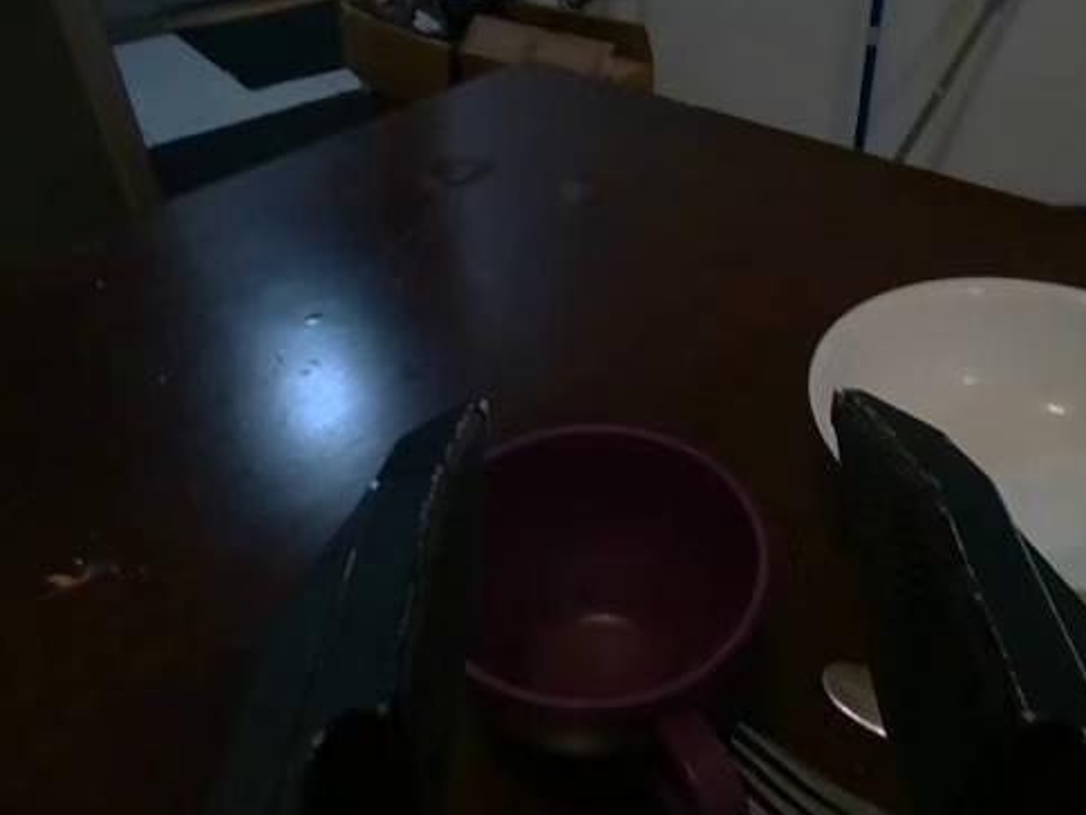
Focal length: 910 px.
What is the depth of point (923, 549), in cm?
8.4
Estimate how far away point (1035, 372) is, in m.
0.357
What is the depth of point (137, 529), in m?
0.344
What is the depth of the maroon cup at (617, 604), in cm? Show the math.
Real span: about 9.7 cm
Edges: (602, 753), (636, 428)
Span in pixels = sqrt((636 - 602)^2 + (753 - 428)^2) = 327 px
Depth = focal length * real span / span in pixels = 910 * 9.7 / 327 = 27.0 cm
